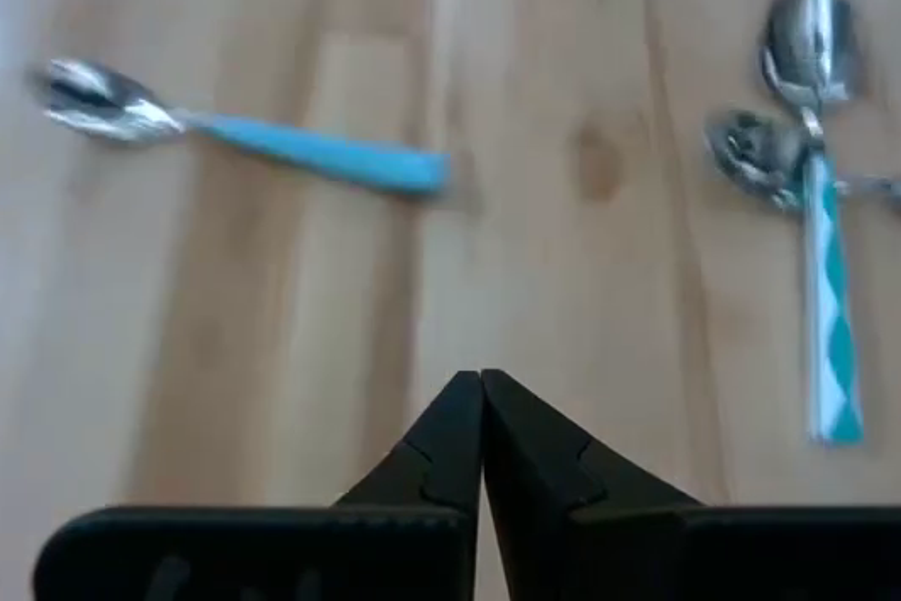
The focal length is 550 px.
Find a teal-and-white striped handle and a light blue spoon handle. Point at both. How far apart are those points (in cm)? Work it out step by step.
Teal-and-white striped handle: pixel (830, 344), depth ≈ 17.1 cm
Light blue spoon handle: pixel (383, 166), depth ≈ 19.1 cm
Gap across the image ≈ 15.5 cm
Depth gap = 19.1 - 17.1 = 2.0 cm
Straight-line distance = sqrt(gap across the image^2 + depth gap^2) = sqrt(15.5^2 + 2.0^2) = 15.6 cm
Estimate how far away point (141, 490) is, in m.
0.165
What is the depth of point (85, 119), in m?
0.201
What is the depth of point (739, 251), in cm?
19.1
